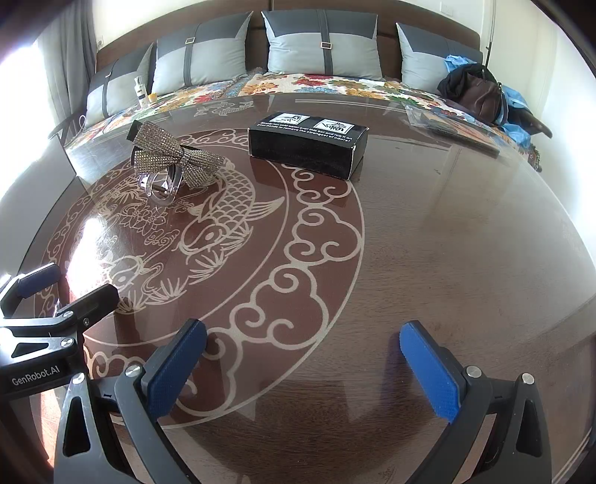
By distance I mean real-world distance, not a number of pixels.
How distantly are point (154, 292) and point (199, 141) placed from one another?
0.211 m

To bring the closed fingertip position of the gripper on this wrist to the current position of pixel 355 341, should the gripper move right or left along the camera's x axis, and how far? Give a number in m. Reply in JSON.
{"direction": "right", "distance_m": 0.027}

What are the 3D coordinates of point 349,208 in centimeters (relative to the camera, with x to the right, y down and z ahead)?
(3.5, -3.5, 16.6)

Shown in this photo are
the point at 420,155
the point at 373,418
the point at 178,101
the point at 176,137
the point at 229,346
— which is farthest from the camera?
the point at 178,101

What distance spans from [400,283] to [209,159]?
0.552 feet

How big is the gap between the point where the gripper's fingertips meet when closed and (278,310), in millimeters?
18

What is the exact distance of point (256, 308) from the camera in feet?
0.396

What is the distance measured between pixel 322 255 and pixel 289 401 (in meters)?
0.086

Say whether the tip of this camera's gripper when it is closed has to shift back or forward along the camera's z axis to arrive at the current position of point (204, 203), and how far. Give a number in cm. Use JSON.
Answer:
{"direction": "forward", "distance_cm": 4.2}

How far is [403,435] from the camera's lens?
0.255ft

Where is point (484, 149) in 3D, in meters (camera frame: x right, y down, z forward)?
(0.318, -0.183, 0.272)

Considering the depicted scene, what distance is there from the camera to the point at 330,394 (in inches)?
3.71

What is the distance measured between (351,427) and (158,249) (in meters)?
0.166

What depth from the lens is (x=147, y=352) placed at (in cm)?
10.1

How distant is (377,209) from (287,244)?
77mm

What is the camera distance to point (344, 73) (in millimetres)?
806

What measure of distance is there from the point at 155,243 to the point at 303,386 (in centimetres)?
14.1

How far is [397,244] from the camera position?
0.481 feet

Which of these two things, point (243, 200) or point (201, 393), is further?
point (243, 200)

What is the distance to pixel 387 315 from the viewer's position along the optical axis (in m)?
0.118

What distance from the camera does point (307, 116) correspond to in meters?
0.200

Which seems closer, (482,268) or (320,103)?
(482,268)

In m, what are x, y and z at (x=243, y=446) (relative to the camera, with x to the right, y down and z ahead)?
(-0.027, 0.090, 0.077)

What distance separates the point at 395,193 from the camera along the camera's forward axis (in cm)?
17.9

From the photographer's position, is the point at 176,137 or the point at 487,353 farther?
the point at 176,137

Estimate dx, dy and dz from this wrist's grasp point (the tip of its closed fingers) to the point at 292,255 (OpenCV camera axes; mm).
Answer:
(-7, -36, 12)

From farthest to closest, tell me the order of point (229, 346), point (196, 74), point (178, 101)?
1. point (196, 74)
2. point (178, 101)
3. point (229, 346)
